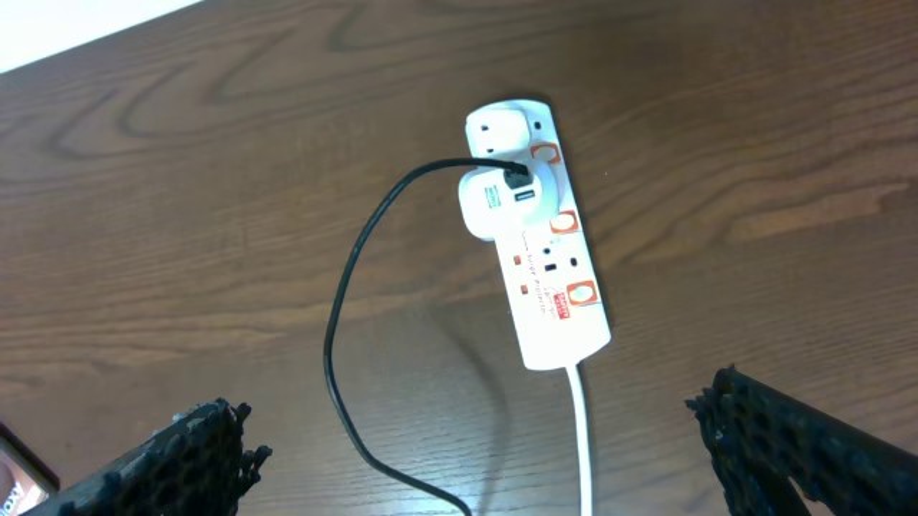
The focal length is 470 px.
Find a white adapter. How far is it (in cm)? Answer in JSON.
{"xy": [524, 215], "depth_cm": 32.3}
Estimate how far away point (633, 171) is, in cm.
37.0
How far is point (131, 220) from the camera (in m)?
0.46
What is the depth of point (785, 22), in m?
0.35
